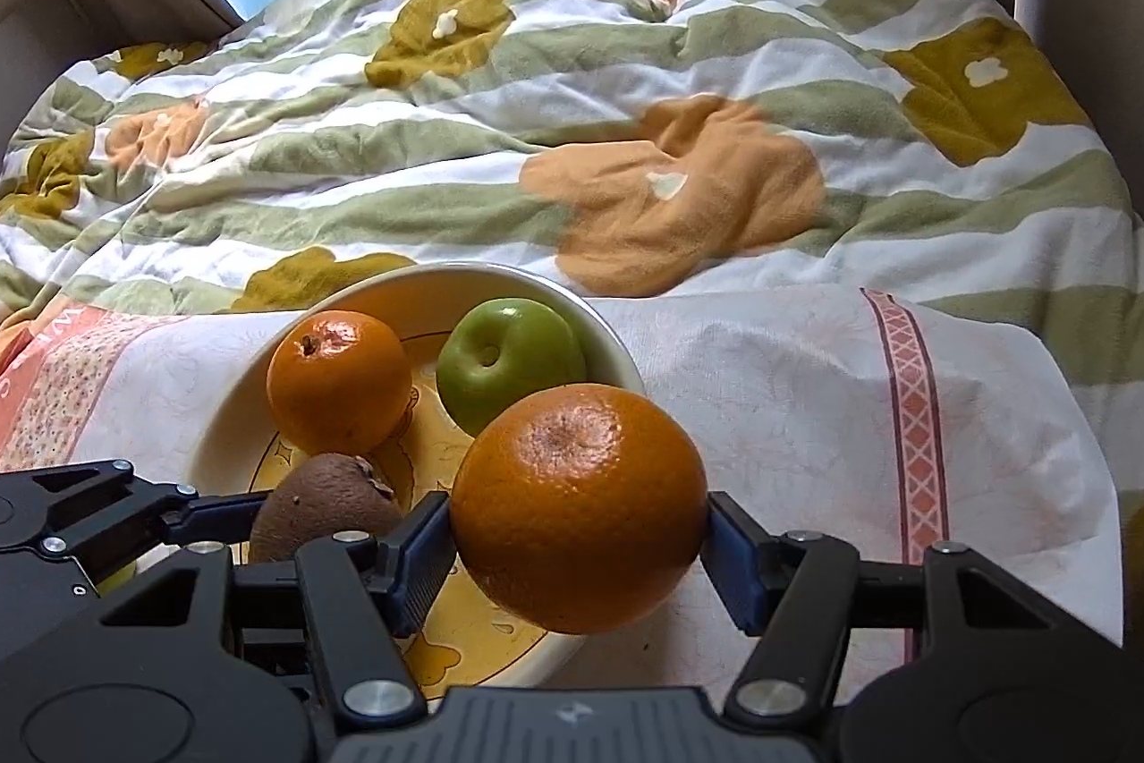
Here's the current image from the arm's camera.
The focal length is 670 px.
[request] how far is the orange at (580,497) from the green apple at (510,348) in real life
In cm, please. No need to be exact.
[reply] 11 centimeters.
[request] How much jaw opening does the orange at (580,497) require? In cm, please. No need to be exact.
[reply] 5 centimeters.
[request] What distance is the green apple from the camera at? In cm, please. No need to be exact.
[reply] 22 centimeters.
